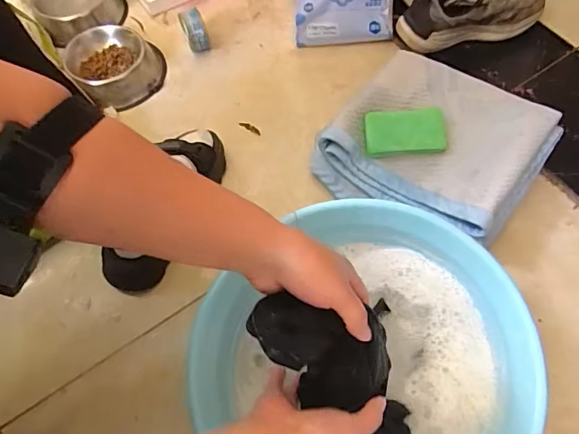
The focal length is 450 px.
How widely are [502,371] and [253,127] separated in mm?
517

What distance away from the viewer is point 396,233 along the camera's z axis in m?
0.533

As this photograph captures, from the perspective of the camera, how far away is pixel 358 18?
79.2cm

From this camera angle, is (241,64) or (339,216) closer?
(339,216)

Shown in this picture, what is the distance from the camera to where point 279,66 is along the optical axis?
0.808 metres

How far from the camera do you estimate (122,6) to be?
2.988 feet

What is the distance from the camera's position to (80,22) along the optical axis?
33.25 inches

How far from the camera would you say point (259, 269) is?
13.18 inches

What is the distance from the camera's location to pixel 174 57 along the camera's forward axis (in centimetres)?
83.2

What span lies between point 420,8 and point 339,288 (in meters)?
0.597

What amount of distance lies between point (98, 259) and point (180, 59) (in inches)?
15.40

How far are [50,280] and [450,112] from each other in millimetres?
620

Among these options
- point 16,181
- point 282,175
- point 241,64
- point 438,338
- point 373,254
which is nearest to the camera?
point 16,181

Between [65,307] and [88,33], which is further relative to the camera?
[88,33]

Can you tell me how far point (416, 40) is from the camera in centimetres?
77.9

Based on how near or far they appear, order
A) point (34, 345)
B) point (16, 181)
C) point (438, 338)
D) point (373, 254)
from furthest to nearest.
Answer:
point (34, 345), point (373, 254), point (438, 338), point (16, 181)

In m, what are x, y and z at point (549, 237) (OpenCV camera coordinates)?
(0.376, 0.030, 0.621)

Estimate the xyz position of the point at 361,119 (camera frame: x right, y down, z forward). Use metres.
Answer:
(0.108, -0.145, 0.665)

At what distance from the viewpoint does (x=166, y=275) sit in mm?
637

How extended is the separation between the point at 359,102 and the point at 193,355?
42.6 centimetres

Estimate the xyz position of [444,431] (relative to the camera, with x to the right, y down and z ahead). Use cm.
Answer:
(16.3, 22.7, 46.0)

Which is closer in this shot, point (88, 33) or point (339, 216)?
point (339, 216)

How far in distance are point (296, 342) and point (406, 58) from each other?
1.826 feet
